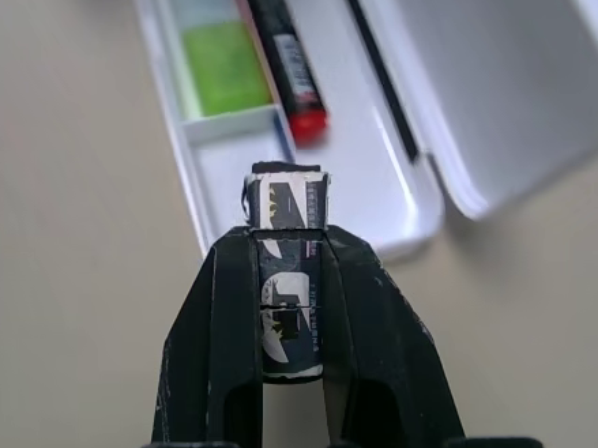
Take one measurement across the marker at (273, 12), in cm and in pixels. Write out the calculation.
Physical size ≈ 1.4 cm
Opposite edges: (253, 19), (286, 8)
Size in the image = √((286 - 253)² + (19 - 8)²) = 35 px
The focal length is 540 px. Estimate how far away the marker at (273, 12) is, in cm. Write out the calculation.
Depth = focal length · physical size / size in the image = 540 · 1.4 / 35 = 21.6 cm
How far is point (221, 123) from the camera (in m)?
0.199
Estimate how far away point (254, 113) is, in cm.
20.0
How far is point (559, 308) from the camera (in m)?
0.201
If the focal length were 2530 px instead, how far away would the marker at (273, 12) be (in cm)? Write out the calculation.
Depth = focal length · physical size / size in the image = 2530 · 1.4 / 35 = 101.2 cm
